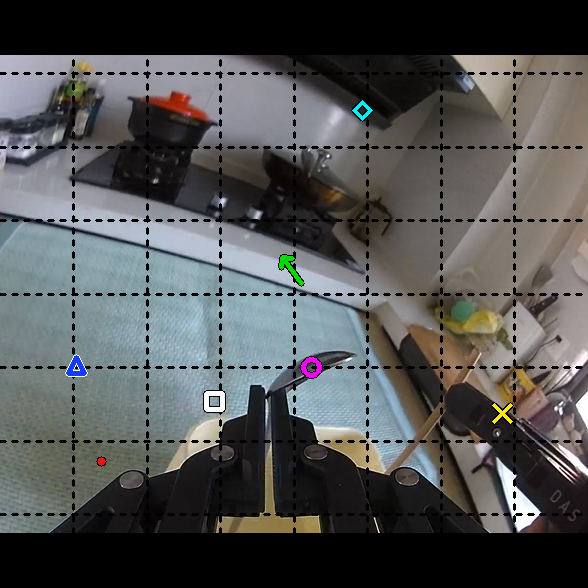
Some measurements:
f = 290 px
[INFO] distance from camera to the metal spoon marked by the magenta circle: 11.7 cm
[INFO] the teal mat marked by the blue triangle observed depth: 24.7 cm
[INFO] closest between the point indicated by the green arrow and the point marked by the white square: the point marked by the white square
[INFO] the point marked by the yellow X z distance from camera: 11.9 cm
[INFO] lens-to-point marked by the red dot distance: 19.1 cm
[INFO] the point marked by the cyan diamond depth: 87.6 cm
